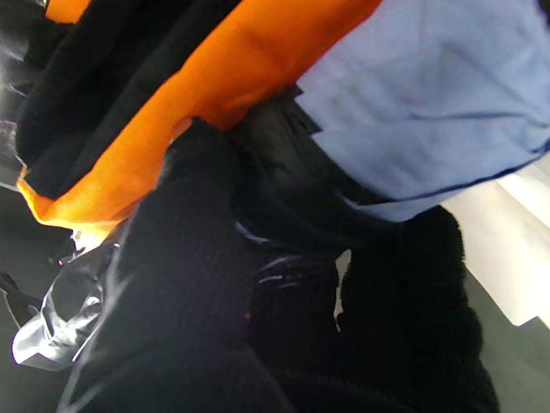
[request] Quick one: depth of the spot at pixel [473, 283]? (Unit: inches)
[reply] Approx. 20.9 inches.
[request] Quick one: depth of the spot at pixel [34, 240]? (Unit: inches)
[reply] Approx. 129.0 inches.
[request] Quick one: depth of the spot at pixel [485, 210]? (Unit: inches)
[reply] Approx. 21.8 inches.
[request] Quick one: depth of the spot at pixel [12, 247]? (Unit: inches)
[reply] Approx. 121.9 inches.
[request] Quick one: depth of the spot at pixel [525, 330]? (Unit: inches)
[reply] Approx. 18.5 inches.
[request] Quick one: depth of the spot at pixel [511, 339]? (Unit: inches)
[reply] Approx. 18.7 inches.
